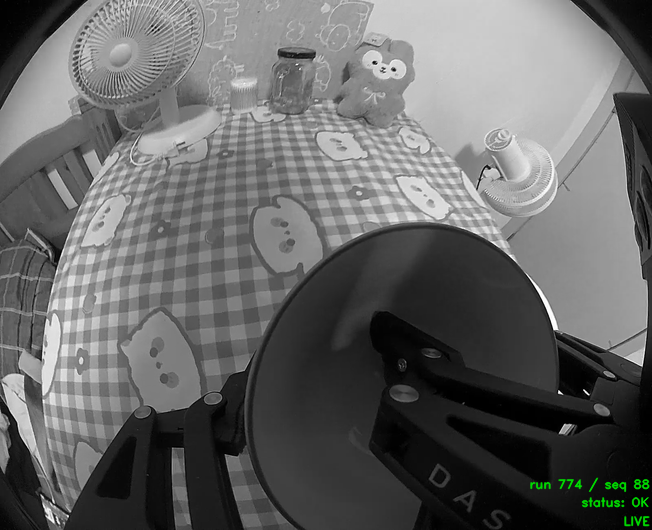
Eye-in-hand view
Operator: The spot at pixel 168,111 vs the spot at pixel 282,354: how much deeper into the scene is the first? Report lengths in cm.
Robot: It's 21.5 centimetres farther away.
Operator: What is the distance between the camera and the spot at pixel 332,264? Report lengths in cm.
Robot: Roughly 8.1 centimetres.
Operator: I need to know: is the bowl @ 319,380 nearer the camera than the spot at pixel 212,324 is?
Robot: yep
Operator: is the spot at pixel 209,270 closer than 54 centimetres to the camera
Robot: yep
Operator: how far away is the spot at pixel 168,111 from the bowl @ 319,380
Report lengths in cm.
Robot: I get 49.0 centimetres.
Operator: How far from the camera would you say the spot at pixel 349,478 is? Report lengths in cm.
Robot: The camera is 9.2 centimetres from the spot at pixel 349,478.
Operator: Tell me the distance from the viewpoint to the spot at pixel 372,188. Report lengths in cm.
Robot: The depth is 33.3 centimetres.
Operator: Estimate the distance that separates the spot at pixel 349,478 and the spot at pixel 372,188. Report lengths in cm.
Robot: Around 33.5 centimetres, point to point.
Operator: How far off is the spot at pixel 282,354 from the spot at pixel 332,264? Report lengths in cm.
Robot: roughly 3.5 centimetres
